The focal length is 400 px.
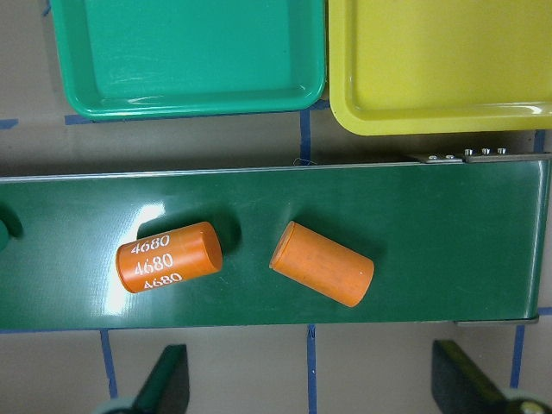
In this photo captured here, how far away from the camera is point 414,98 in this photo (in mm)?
399

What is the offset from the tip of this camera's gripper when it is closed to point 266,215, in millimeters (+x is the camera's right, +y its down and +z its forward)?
(-22, -50, 205)

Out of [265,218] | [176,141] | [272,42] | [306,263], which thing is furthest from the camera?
[176,141]

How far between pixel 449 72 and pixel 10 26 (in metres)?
0.44

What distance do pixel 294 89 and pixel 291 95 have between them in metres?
0.01

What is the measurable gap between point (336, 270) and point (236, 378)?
0.765ft

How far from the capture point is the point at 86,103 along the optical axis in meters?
0.39

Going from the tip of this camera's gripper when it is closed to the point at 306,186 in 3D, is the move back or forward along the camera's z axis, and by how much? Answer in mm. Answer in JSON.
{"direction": "forward", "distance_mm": 197}

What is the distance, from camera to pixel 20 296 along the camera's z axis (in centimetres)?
39.0

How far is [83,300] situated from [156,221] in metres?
0.11

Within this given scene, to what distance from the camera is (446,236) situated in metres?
0.36

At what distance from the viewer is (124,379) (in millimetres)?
489

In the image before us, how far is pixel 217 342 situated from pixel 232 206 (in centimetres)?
19.6

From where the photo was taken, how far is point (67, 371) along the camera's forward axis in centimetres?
48.9

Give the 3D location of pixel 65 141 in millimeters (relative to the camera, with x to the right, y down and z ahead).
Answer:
(-224, -70, 424)

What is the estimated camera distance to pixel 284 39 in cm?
39.0

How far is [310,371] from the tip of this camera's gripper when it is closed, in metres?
0.34

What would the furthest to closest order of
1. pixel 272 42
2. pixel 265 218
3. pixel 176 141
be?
pixel 176 141 → pixel 272 42 → pixel 265 218

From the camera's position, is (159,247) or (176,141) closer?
(159,247)

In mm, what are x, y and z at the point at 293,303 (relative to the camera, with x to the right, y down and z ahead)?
(15, 92, 384)

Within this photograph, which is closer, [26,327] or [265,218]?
[265,218]

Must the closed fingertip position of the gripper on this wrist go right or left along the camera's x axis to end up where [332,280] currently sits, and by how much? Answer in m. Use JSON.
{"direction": "right", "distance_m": 0.034}

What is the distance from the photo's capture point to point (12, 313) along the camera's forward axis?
394mm

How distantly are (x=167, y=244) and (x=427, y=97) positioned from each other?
28.5 cm

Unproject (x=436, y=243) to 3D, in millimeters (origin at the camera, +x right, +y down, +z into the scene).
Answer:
(145, 33, 365)

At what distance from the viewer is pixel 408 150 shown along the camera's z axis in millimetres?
413

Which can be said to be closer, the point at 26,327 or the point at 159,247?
the point at 159,247
